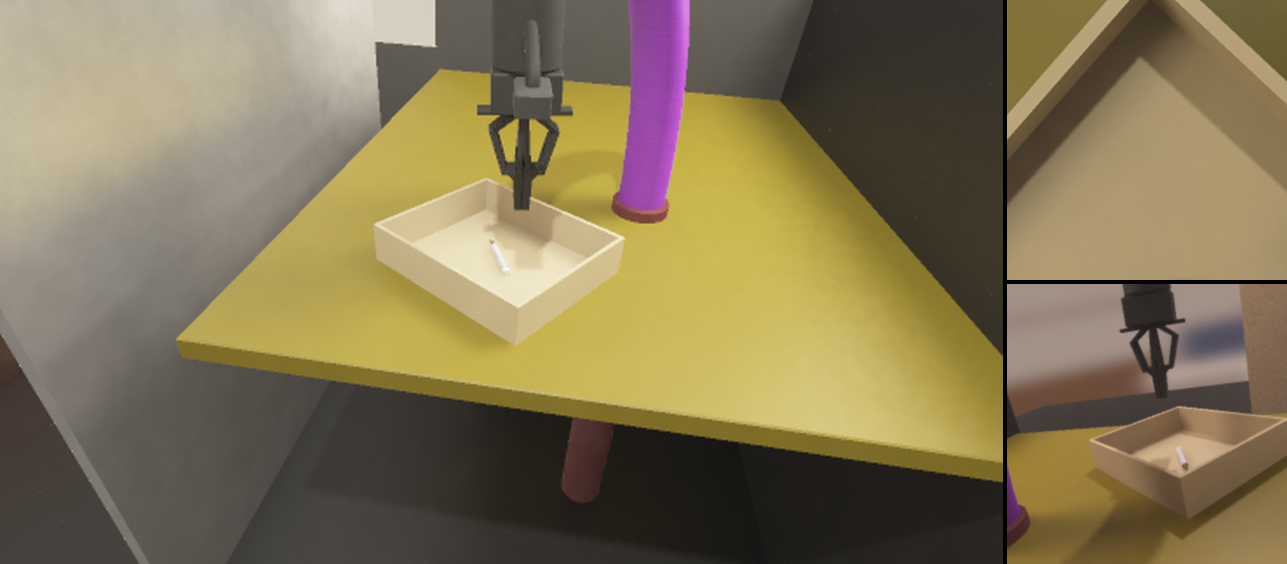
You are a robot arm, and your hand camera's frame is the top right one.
- Give me the range from the camera to the bin at (1143, 214). No need to be exact.
- About 248 mm
- In this picture, how far from the camera is point (1171, 266)? No need to be exact.
- About 250 mm
- I'd like the distance from the camera to point (1228, 263). No need to be exact.
- About 250 mm
